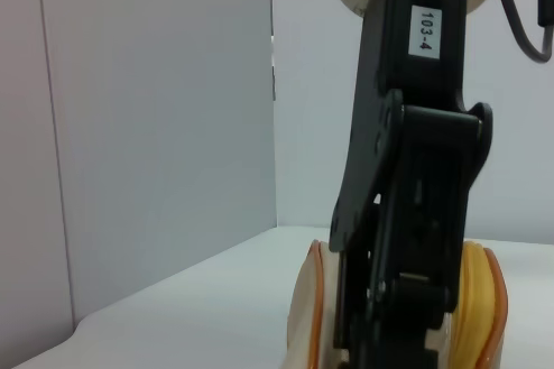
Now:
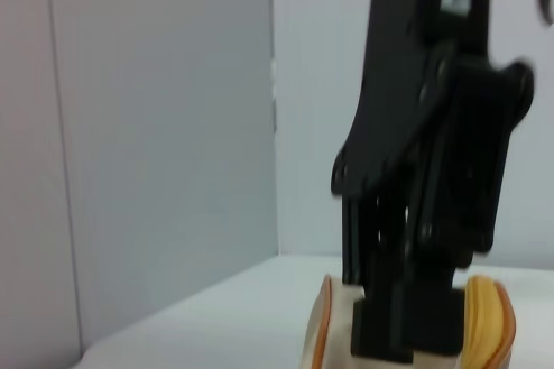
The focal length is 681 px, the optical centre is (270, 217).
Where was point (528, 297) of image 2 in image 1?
[531, 273]
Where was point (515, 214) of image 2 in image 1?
[518, 188]
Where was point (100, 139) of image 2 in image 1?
[92, 105]
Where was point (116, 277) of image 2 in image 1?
[109, 249]
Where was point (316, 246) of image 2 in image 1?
[312, 217]
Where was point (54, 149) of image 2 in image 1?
[44, 115]
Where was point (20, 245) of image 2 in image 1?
[9, 214]
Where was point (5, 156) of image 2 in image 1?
out of view
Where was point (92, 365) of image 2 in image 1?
[85, 338]
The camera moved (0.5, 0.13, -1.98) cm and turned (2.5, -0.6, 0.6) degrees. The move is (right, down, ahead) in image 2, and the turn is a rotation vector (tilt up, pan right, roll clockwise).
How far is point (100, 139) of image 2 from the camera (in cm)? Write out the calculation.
Match in image 1: (92, 105)
Lens distortion: small
With the camera's turn undone = (92, 105) rotated by (-2.5, 0.6, -0.6) degrees = (100, 137)
Disparity in y = 137 − 139 = -2 px, too small to triangulate
Depth ≈ 62.2 cm
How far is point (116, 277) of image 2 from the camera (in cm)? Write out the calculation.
Match in image 1: (109, 249)
Lens distortion: small
With the camera's turn undone = (109, 249) rotated by (-2.5, 0.6, -0.6) degrees = (117, 280)
Disparity in y = 280 − 277 = 3 px, too small to triangulate
Depth ≈ 64.6 cm
